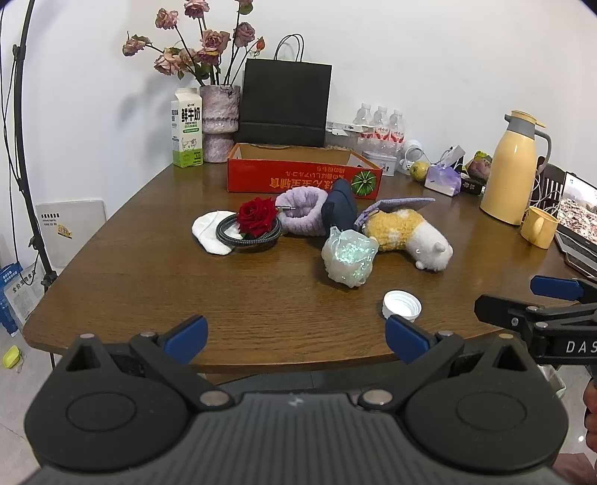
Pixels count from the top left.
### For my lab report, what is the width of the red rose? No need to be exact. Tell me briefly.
The width of the red rose is 54 mm.

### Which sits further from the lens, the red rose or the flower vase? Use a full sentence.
For the flower vase versus the red rose, the deeper object is the flower vase.

